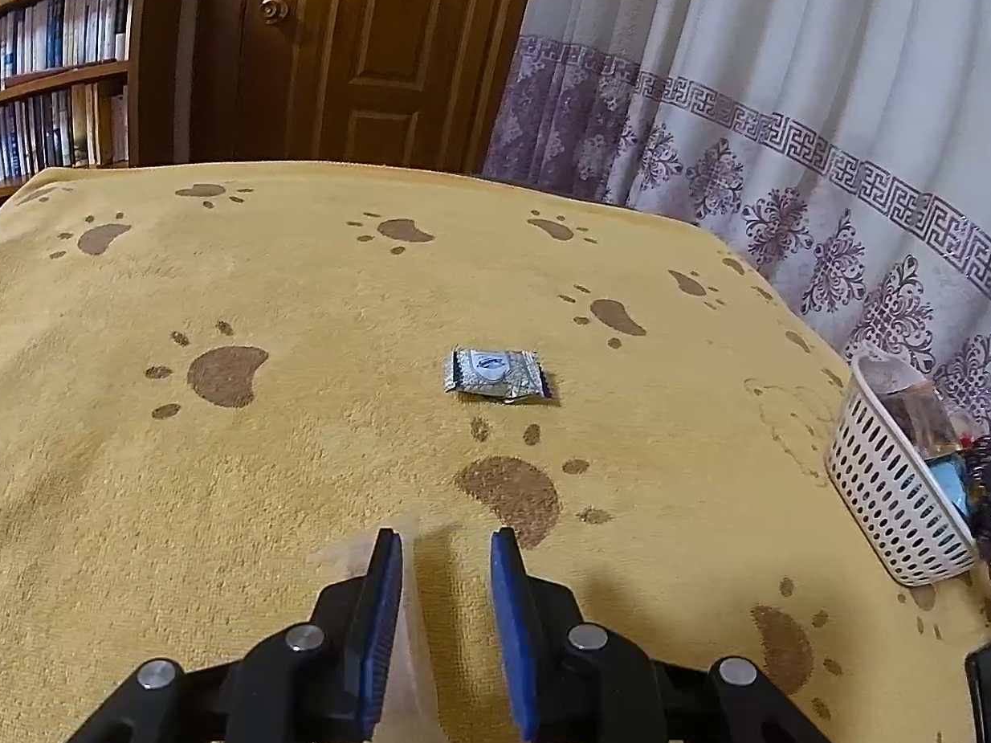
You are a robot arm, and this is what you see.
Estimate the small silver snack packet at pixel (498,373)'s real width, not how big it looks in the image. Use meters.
Around 0.024 m

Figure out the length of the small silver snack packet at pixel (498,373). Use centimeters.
Around 5.0 cm

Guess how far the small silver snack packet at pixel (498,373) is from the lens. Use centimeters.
Around 22.9 cm

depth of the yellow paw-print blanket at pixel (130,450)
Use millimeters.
Around 172 mm

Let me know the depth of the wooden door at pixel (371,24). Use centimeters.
Around 92.4 cm

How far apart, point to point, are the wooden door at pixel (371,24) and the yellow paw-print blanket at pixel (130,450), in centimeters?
Around 123.6 cm

